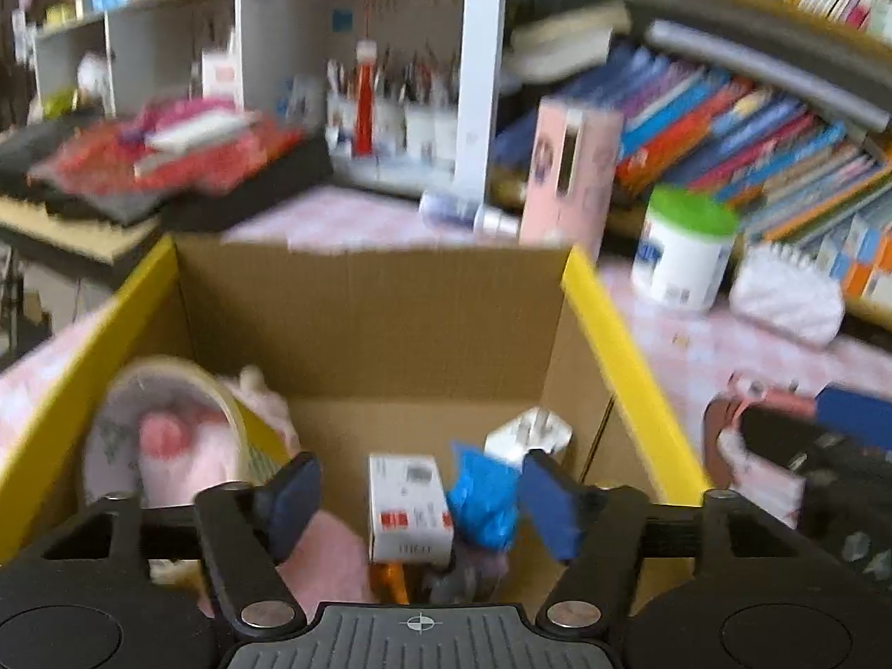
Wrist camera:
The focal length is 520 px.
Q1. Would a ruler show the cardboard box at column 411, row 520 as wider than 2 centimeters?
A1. Yes.

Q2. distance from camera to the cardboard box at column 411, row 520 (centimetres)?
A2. 19.4 centimeters.

